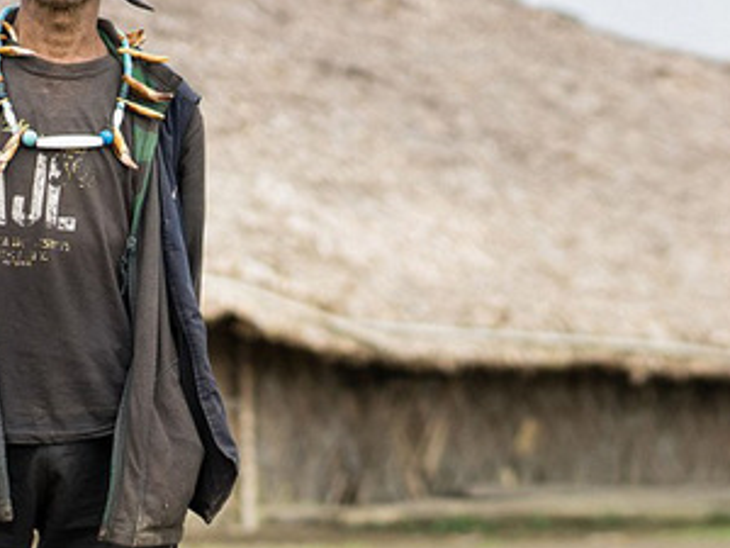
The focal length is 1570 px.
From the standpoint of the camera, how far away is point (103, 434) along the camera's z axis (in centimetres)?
268

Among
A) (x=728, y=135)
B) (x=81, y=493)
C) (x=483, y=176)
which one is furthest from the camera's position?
(x=728, y=135)

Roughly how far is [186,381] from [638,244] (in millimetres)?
11631

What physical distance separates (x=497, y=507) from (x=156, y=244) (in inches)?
392

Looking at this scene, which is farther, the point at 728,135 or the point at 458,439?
the point at 728,135

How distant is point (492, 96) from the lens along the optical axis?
15.8 m

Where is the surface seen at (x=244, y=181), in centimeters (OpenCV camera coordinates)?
(-90, -69, 1180)

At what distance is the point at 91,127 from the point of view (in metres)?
2.74

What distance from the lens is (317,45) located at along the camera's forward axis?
14.8 meters

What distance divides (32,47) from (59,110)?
153mm

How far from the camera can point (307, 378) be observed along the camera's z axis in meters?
11.5

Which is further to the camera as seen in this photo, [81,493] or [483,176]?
[483,176]

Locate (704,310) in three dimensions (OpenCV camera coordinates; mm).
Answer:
(2906, 313, 13277)

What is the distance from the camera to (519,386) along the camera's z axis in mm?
12467

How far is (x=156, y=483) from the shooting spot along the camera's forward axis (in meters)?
2.63

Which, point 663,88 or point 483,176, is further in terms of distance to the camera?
point 663,88

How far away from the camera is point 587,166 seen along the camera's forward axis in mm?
15110

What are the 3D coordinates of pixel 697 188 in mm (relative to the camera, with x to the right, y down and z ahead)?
(3355, -861, 15668)

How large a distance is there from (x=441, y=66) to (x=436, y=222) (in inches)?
143

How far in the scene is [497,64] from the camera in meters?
16.7

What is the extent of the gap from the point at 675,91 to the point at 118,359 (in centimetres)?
1596

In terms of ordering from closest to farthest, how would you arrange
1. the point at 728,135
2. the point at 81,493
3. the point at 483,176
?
the point at 81,493
the point at 483,176
the point at 728,135

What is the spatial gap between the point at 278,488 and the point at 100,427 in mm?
8791
